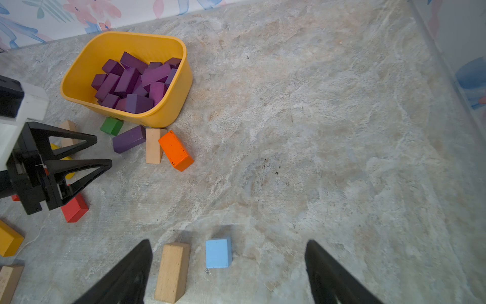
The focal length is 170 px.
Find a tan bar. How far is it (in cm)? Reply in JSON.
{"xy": [172, 271], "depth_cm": 24.1}
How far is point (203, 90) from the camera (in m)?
0.37
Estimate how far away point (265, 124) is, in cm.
32.6
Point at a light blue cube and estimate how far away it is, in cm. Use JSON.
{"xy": [218, 252], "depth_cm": 24.0}
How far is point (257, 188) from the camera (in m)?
0.29
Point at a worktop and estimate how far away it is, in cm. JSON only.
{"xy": [315, 131], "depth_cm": 30.7}
